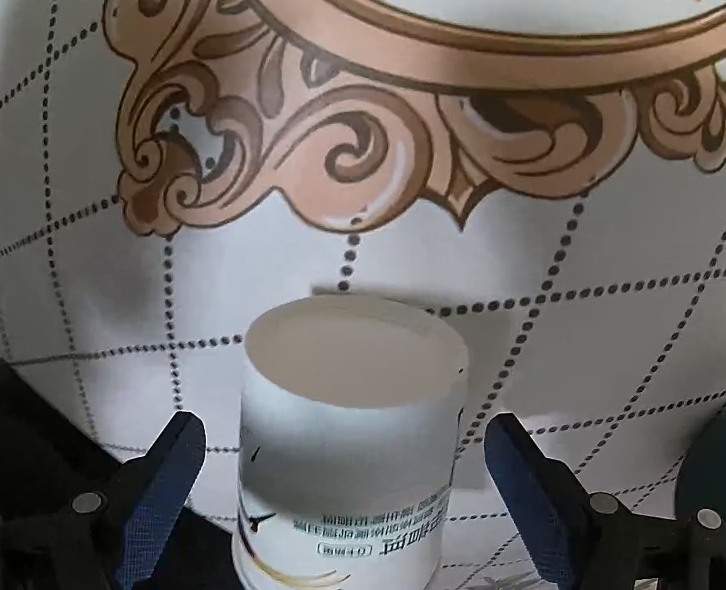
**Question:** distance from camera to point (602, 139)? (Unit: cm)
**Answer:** roughly 9.2 centimetres

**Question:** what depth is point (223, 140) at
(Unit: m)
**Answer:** roughly 0.115 metres

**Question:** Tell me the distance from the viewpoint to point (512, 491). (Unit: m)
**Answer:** roughly 0.091 metres

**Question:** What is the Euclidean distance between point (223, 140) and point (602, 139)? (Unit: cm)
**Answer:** roughly 11.3 centimetres

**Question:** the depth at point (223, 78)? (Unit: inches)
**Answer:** roughly 4.1 inches

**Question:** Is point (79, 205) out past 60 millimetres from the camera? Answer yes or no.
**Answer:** yes

